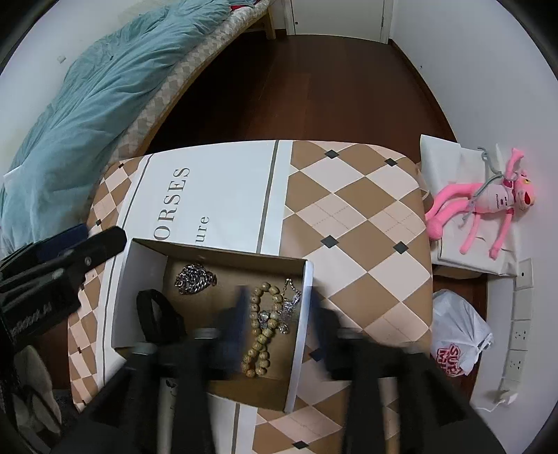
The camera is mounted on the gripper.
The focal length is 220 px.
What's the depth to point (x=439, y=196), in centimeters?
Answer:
44.8 centimeters
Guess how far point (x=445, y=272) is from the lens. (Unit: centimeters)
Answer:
48.8 centimeters
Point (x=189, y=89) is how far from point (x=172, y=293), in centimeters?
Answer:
146.7 centimeters
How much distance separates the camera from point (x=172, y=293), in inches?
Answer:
9.0 inches
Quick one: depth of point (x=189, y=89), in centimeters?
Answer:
111.5 centimeters
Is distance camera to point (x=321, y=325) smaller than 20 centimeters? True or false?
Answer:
true
